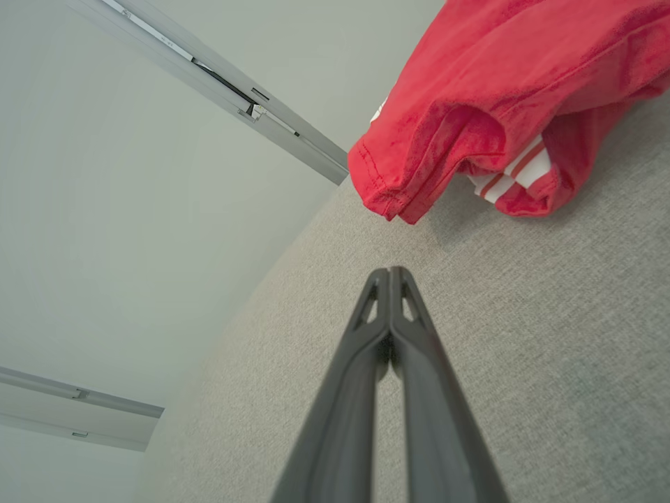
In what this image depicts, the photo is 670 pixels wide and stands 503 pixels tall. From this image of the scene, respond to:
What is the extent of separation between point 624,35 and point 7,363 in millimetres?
1374

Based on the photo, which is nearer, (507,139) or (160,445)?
(507,139)

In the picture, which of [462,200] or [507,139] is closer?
[507,139]

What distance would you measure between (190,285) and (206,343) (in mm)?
214

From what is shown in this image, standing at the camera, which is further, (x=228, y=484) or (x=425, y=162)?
(x=228, y=484)

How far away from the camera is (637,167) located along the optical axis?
13.6 centimetres

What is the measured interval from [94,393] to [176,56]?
1.02 meters

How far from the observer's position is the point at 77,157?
2.350 ft

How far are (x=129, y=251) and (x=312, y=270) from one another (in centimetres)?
65.6

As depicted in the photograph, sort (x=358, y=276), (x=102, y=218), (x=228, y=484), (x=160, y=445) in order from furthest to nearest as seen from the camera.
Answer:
(x=102, y=218), (x=160, y=445), (x=228, y=484), (x=358, y=276)

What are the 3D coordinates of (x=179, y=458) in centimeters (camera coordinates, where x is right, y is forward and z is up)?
(-19.2, 45.0, -25.8)

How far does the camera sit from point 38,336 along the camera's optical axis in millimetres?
959

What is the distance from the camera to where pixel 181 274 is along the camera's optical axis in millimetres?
895

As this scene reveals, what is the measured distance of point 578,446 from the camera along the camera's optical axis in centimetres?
11.6

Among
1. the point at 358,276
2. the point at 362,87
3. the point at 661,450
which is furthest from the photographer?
the point at 362,87

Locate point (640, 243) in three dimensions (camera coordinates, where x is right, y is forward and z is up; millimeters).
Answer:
(122, 123, 3)

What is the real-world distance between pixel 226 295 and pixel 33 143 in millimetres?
496

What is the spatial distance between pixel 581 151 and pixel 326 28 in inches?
23.83

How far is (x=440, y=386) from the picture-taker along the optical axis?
0.06m

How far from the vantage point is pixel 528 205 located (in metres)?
0.16

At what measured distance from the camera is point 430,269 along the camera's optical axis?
0.21 metres

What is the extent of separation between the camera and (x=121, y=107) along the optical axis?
2.207ft

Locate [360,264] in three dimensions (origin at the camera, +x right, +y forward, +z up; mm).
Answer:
(21, 285, -11)
